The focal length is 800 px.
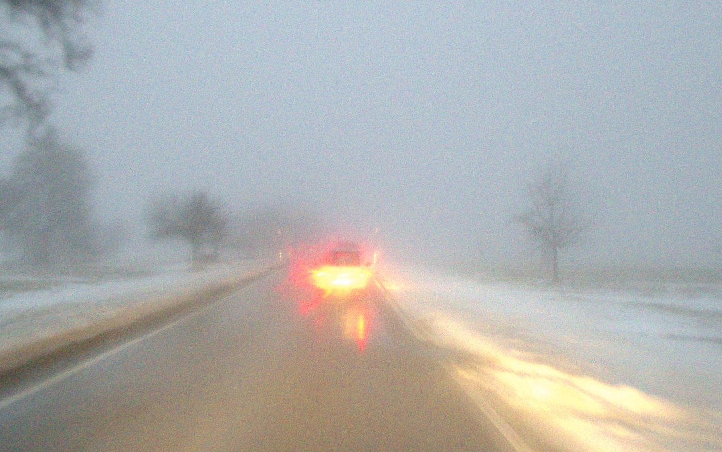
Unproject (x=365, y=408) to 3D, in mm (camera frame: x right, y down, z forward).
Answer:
(40, 1658, 7591)

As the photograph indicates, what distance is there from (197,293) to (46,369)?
13.2 metres

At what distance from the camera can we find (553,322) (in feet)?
59.9

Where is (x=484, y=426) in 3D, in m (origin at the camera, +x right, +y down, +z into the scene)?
(1.07, 1.66, 6.91)

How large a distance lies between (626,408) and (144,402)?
4635mm

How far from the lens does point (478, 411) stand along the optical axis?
742 centimetres

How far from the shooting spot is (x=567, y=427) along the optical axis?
22.5ft

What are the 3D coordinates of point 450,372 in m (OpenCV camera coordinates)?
(1.11, 1.74, 9.88)

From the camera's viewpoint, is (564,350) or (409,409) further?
(564,350)

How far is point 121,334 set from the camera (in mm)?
13682

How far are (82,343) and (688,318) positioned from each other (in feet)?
50.4

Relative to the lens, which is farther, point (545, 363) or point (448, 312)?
point (448, 312)

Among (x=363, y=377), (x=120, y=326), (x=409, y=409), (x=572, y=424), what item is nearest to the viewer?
(x=572, y=424)

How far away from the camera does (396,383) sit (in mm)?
8851

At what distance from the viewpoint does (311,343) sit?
490 inches

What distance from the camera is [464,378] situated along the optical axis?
367 inches

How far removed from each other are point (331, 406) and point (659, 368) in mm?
5287

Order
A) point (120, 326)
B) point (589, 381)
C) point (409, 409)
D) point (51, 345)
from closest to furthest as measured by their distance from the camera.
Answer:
point (409, 409) < point (589, 381) < point (51, 345) < point (120, 326)

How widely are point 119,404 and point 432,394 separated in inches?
124

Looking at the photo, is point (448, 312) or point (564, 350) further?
point (448, 312)

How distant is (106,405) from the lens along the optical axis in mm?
7580

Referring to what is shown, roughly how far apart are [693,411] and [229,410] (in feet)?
14.3

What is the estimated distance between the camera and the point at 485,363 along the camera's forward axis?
10398 mm
